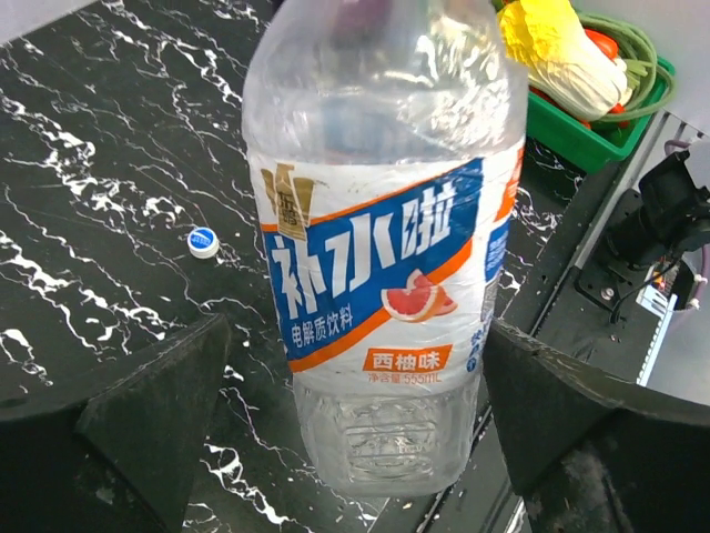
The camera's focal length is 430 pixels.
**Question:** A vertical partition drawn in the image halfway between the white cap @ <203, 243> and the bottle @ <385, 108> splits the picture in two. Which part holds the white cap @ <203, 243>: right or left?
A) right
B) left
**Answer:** B)

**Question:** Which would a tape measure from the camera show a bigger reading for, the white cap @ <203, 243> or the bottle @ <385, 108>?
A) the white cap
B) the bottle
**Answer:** A)

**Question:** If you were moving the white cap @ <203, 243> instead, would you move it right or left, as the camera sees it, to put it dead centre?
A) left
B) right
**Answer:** B)

